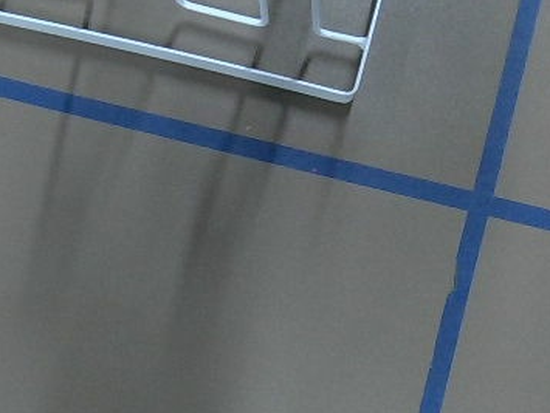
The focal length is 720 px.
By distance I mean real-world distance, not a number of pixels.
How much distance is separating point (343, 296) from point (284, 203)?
2.09 inches

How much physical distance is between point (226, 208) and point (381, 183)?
2.99 inches

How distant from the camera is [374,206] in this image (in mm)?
348

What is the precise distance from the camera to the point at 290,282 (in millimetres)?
344

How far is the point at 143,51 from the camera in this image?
350mm

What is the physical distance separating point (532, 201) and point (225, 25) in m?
0.171

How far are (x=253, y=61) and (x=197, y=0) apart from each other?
0.041m

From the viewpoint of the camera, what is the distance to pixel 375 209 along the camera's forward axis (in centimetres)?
34.8

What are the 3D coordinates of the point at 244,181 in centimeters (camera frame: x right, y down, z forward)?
(-1.5, -1.2, 34.8)

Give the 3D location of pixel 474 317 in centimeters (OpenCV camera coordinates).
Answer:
(9.5, 5.3, 34.4)

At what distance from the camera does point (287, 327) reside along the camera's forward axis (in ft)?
1.123

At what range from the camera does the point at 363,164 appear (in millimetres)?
350

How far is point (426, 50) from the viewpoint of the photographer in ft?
1.164

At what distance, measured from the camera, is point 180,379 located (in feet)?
1.113

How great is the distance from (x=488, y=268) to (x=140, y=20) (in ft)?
0.681

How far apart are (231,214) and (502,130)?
13.7cm

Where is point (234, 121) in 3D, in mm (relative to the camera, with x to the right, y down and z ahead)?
(-20, -41, 351)

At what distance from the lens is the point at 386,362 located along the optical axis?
34.1cm
